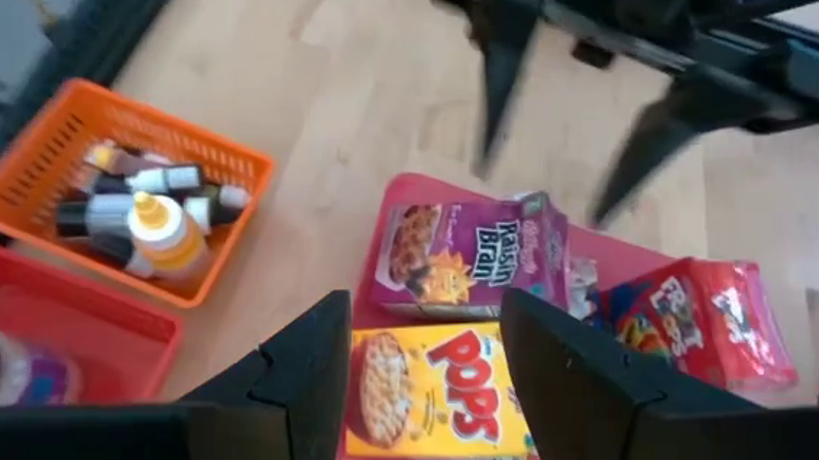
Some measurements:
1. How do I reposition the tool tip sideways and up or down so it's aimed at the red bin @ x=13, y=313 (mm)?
250 to the left, then 103 down
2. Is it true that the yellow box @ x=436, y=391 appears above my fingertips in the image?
no
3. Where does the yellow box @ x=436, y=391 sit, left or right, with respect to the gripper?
right
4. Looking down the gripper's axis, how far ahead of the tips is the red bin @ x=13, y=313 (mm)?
167
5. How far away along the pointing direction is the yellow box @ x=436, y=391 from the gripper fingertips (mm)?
123
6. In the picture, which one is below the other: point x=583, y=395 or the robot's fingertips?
point x=583, y=395
